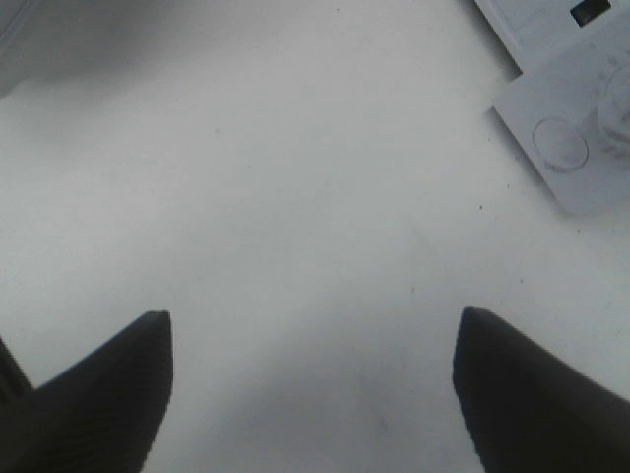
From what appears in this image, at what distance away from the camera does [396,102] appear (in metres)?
0.330

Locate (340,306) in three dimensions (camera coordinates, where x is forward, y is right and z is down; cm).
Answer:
(29.6, 1.5, 5.4)

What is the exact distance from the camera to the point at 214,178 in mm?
292

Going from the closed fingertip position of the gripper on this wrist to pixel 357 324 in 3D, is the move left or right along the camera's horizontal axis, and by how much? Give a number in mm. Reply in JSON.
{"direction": "right", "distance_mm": 26}

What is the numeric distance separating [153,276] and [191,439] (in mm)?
89

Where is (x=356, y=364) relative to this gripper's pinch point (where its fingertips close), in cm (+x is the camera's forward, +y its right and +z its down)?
(17.2, 2.5, 5.6)

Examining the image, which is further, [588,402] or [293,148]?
[293,148]

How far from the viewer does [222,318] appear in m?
0.279

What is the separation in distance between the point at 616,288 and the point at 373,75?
0.225 m

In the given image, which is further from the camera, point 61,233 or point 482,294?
point 482,294

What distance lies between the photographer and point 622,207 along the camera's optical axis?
1.185ft

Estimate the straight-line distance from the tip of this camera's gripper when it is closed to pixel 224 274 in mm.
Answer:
171

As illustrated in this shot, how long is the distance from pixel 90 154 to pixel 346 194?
152 millimetres

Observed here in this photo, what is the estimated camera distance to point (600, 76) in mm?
250

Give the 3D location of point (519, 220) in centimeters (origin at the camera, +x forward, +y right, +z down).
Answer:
(33.8, 14.0, 0.2)

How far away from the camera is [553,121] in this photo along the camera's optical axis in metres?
0.291

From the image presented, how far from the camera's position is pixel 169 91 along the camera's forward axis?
0.973 ft

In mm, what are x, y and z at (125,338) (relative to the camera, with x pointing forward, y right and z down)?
(99, -38, 24)

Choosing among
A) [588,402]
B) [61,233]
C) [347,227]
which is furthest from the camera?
[347,227]

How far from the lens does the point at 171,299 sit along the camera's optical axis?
274mm

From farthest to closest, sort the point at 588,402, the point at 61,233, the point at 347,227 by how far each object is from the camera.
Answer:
1. the point at 347,227
2. the point at 61,233
3. the point at 588,402

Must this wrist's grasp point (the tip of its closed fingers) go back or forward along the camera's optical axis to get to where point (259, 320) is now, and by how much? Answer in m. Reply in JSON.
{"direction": "forward", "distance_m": 0.163}

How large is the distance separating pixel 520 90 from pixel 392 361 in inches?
7.11

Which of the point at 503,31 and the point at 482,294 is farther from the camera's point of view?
the point at 482,294

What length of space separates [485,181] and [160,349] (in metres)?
0.278

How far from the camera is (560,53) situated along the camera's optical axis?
26.3 cm

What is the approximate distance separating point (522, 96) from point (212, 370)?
243mm
